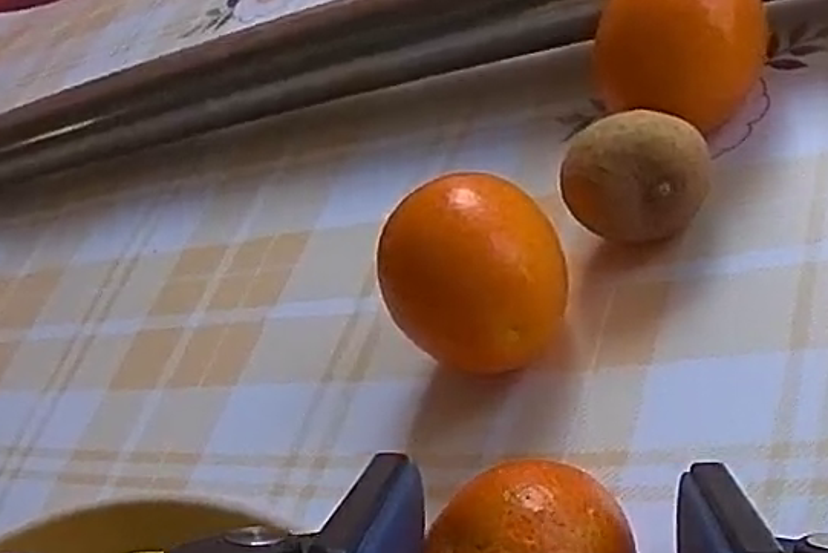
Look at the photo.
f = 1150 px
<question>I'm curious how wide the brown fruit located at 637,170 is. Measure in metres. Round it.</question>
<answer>I'd say 0.03 m.</answer>
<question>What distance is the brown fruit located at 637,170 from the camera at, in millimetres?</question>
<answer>About 213 mm.</answer>
